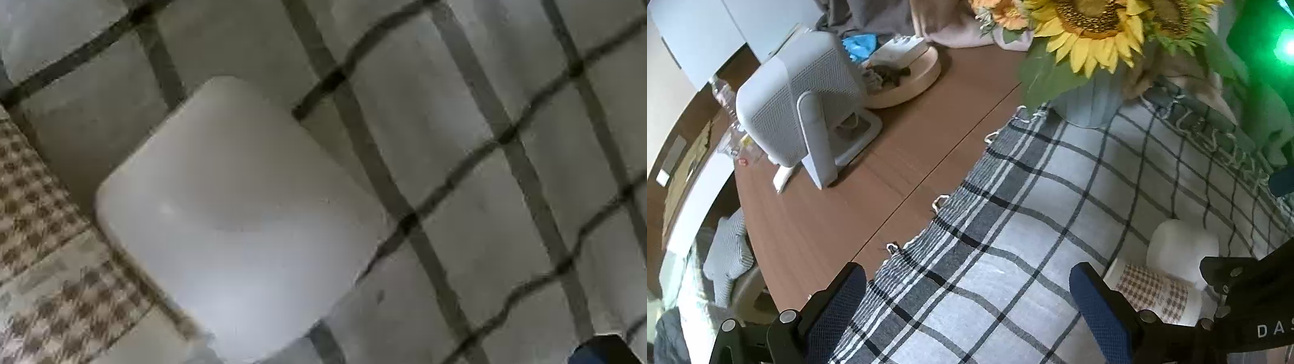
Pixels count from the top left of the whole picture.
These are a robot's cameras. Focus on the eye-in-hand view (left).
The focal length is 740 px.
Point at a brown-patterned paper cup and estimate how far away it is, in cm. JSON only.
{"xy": [13, 258], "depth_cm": 17.4}
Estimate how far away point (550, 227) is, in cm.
28.5
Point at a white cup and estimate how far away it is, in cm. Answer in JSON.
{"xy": [239, 222], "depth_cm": 18.8}
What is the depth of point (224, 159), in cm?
19.1
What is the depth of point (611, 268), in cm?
29.6
